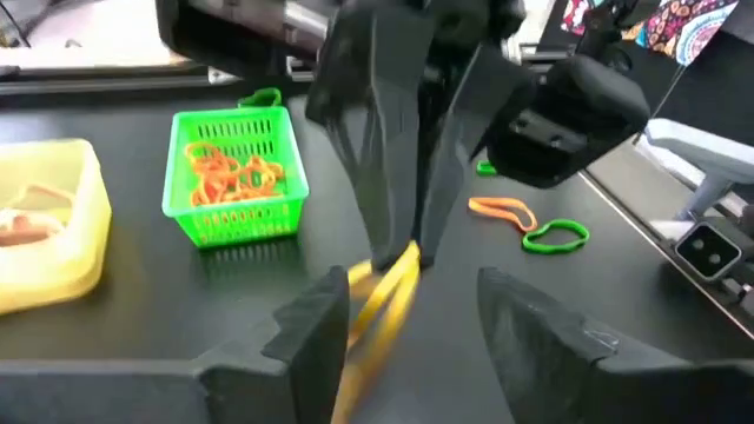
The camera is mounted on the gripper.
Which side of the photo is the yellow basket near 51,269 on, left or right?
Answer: Left.
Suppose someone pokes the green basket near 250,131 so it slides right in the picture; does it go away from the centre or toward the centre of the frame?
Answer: Toward the centre.
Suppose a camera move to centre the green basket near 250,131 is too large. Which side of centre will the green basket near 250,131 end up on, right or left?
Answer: Right.
